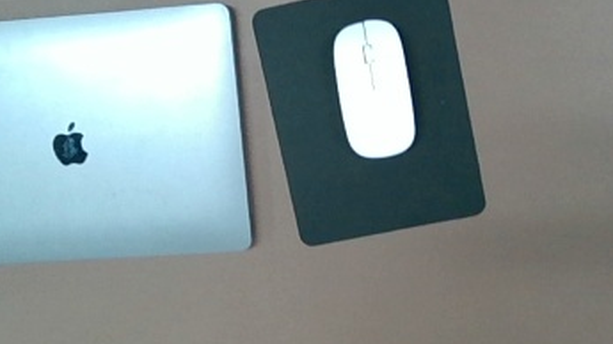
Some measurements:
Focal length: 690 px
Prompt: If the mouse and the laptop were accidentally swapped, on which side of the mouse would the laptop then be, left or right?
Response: Right.

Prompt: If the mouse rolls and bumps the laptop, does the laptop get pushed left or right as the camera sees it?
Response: Left.

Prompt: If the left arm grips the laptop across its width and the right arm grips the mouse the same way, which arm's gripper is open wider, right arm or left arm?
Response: Left arm.

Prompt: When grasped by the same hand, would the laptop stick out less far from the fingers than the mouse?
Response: No.

